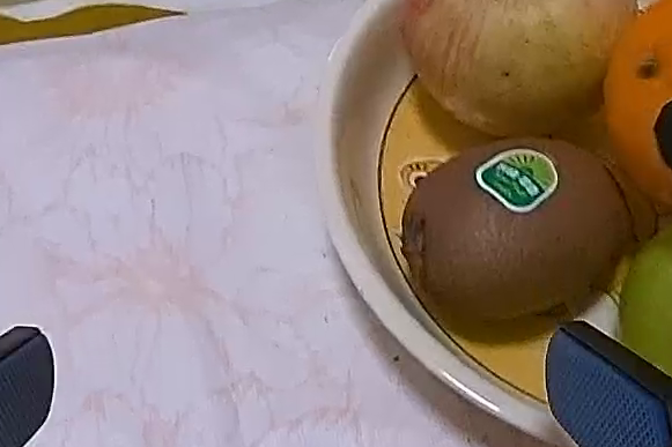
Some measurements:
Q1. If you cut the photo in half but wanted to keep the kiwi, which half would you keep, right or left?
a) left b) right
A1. b

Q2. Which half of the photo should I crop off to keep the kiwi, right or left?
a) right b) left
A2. b

